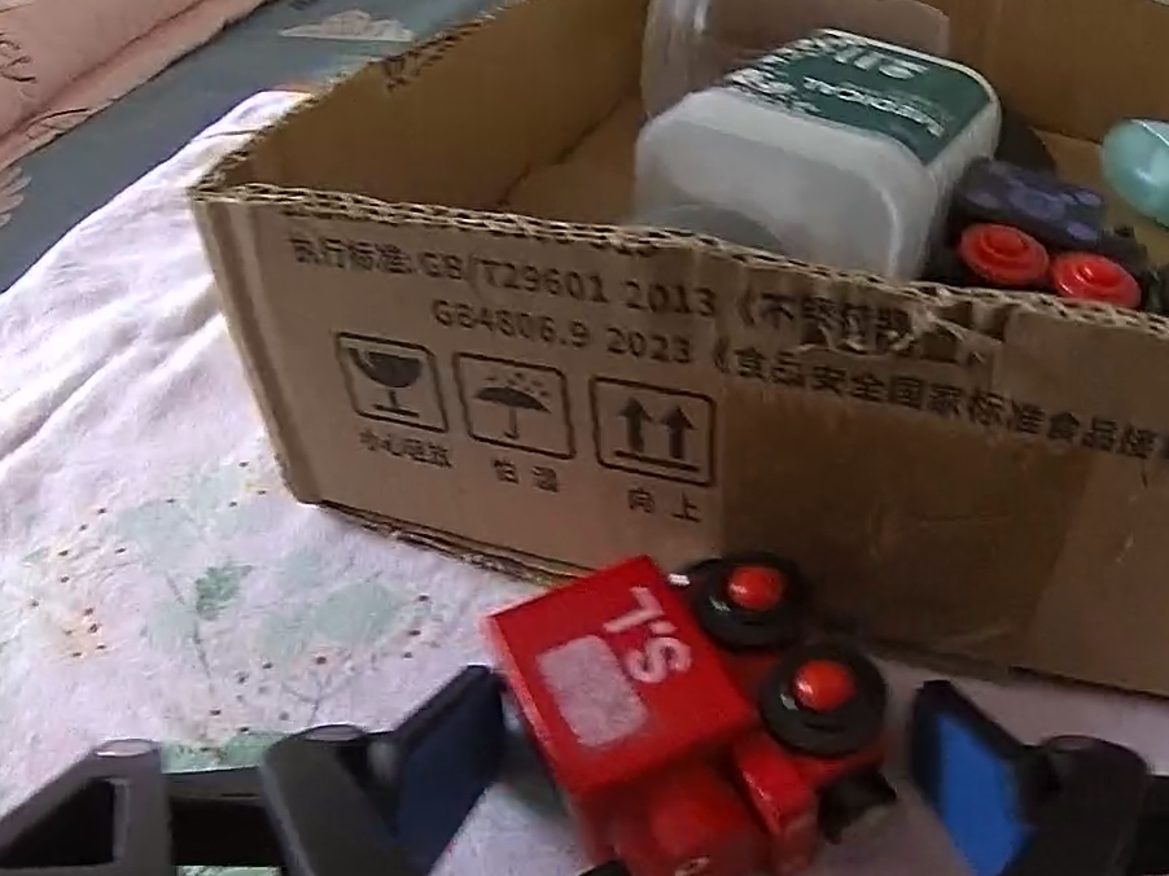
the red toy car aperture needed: 4.5 centimetres.
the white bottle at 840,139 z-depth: 19.5 centimetres.
